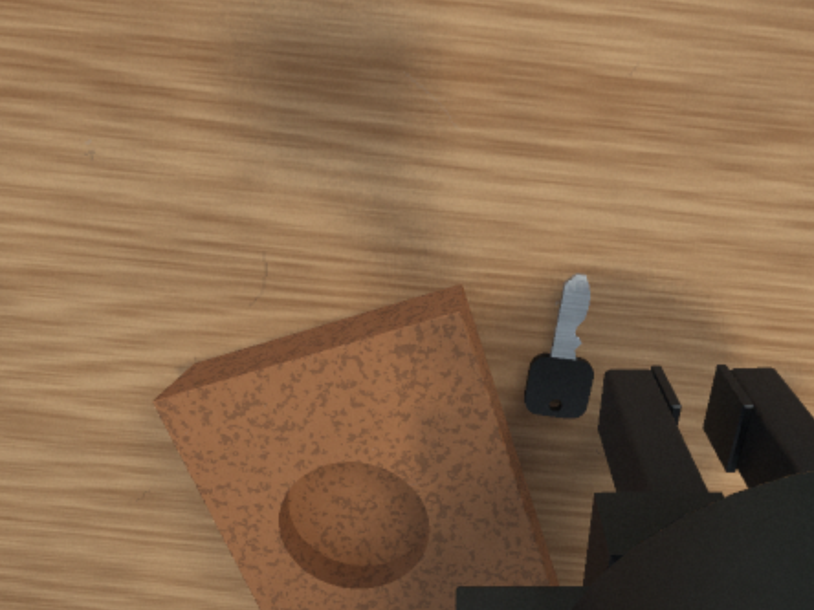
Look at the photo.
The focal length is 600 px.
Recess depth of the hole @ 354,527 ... 0.4in
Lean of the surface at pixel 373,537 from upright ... 90 degrees
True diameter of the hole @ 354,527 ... 1.6in
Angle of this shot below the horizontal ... 72 degrees
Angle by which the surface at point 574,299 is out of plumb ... 89 degrees
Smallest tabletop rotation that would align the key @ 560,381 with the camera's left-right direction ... 84 degrees
